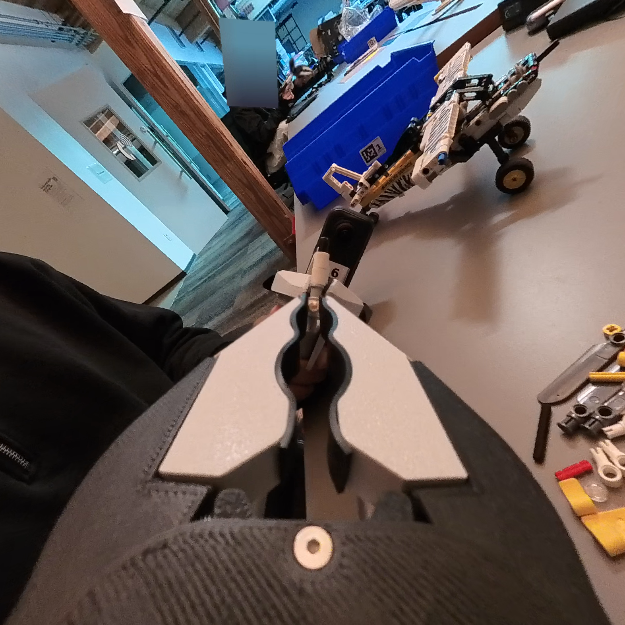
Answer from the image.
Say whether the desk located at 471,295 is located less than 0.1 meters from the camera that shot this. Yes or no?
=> No.
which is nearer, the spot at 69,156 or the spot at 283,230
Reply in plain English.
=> Looking at the spot at 69,156 and the spot at 283,230, what sits nearer the lens is the spot at 283,230.
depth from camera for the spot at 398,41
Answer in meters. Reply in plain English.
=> Measured from the camera, the spot at 398,41 is 1.26 meters away.
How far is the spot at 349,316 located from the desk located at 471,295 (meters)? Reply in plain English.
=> Measured point to point, the spot at 349,316 and the desk located at 471,295 are 0.18 meters apart.
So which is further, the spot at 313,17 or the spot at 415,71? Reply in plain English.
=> Ranking the spot at 313,17 and the spot at 415,71 by depth, the farther comes out as the spot at 313,17.
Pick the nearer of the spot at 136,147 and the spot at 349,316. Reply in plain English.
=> Depth-wise, of the spot at 136,147 and the spot at 349,316, the nearer is the spot at 349,316.
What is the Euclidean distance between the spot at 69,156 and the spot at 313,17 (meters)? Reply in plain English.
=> The distance of the spot at 69,156 from the spot at 313,17 is about 4.16 meters.
